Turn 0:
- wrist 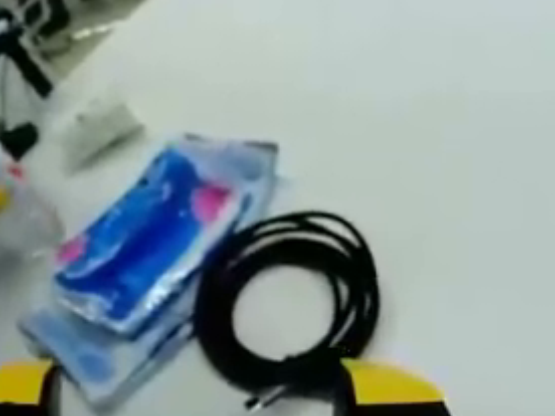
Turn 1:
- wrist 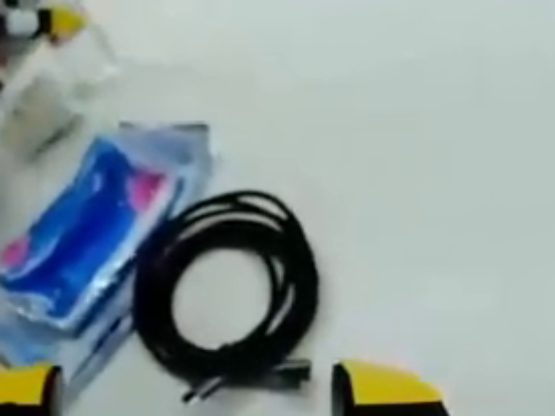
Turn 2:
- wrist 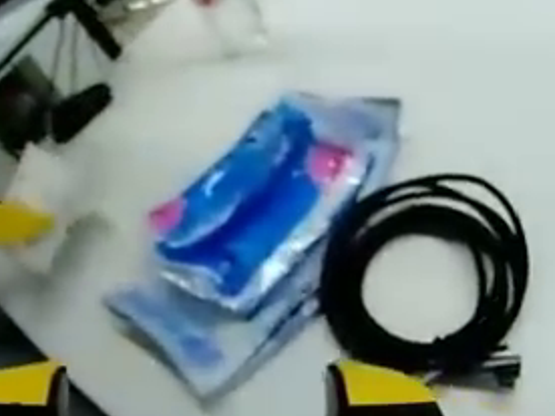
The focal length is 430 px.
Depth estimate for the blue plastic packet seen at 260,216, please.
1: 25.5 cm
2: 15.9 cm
1
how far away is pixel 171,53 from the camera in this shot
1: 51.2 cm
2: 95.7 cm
1
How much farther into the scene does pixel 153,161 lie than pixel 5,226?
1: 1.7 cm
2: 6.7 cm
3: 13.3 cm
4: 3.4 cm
3
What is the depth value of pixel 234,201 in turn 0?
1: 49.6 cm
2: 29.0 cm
2
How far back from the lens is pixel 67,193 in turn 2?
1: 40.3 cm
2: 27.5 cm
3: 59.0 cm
2
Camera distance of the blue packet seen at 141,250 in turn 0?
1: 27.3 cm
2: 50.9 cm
1
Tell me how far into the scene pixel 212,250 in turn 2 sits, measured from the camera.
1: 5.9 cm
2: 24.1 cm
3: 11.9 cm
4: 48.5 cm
2
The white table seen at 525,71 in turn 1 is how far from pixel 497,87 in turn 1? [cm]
2.9 cm
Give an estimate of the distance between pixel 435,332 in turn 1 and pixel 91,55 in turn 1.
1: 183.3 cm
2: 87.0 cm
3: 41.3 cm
3
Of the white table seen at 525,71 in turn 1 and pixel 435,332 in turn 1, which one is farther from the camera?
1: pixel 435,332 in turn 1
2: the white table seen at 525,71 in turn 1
2
